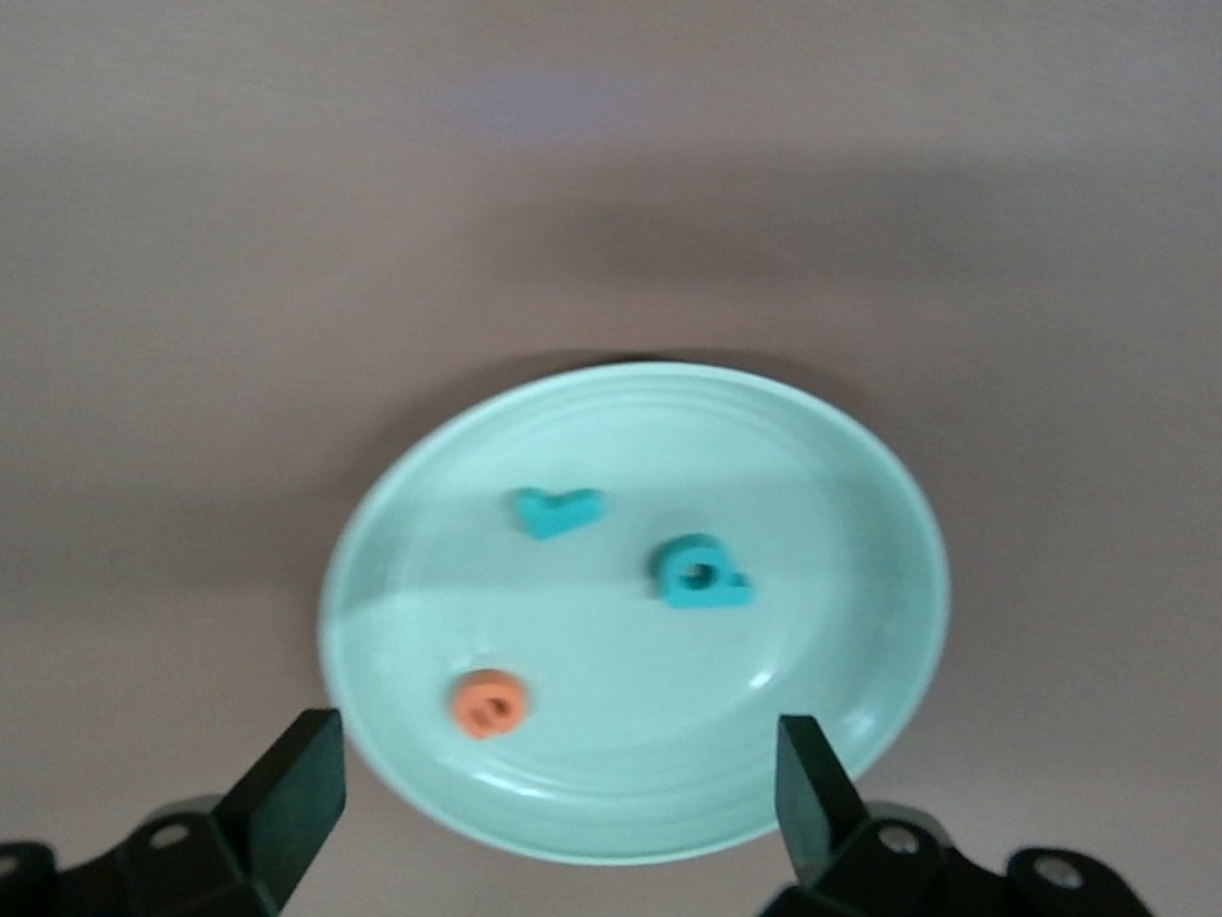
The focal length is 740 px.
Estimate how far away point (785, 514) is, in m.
0.242
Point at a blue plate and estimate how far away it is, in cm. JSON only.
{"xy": [638, 759], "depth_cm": 28.4}
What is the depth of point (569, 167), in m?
0.199
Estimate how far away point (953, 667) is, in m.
0.283
